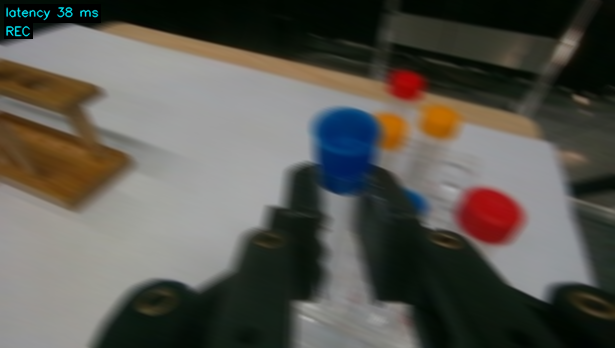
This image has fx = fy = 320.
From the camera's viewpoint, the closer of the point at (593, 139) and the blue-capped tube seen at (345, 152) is the blue-capped tube seen at (345, 152).
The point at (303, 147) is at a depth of 34cm.
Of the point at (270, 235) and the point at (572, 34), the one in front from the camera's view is the point at (270, 235).
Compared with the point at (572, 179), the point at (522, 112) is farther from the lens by 22cm.
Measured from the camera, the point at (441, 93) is 173cm away.
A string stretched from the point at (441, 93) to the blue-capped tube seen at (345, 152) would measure 188cm.
